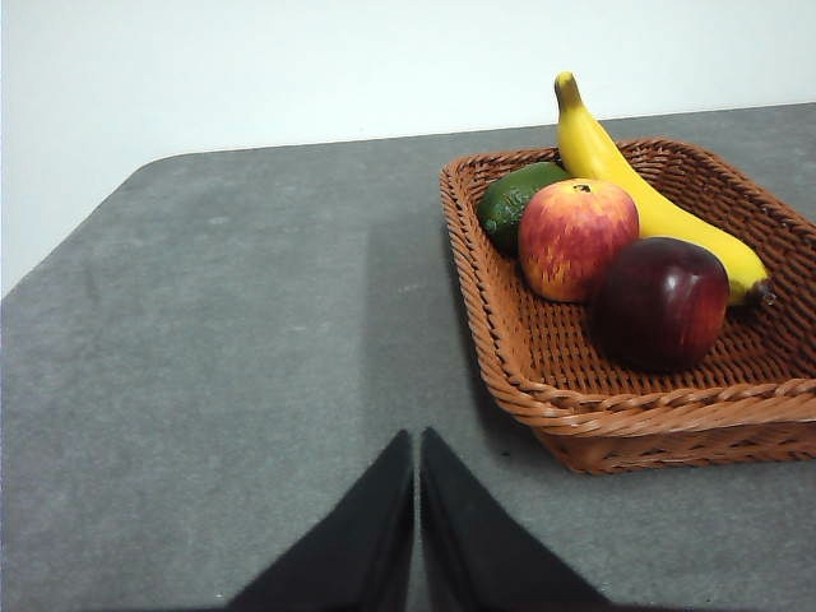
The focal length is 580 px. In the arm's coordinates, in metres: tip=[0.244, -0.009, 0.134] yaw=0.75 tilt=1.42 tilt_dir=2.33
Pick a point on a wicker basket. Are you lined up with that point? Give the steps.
Wicker basket: pixel (612, 413)
Spot straight below the gripper: below the picture
Gap right in the picture ≈ 0.065 m
Gap up in the picture ≈ 0.070 m
Picture right, in the arm's axes = (cos(yaw), sin(yaw)) = (cos(0.75), sin(0.75)) = (0.732, 0.682)
Picture up, in the arm's axes = (-sin(yaw), cos(yaw)) = (-0.682, 0.732)
Move = gap right · picture right + gap up · picture up = 0.065 · (0.732, 0.682) + 0.070 · (-0.682, 0.732) = (0.000, 0.096) m
New position = tip + move = (0.244, -0.009) + (0.000, 0.096) = (0.244, 0.087) m
Distance to move = √(0.000² + 0.096²) = 0.096 m
Lined up (within 0.02 m)? 0.096 ≥ 0.02, so no
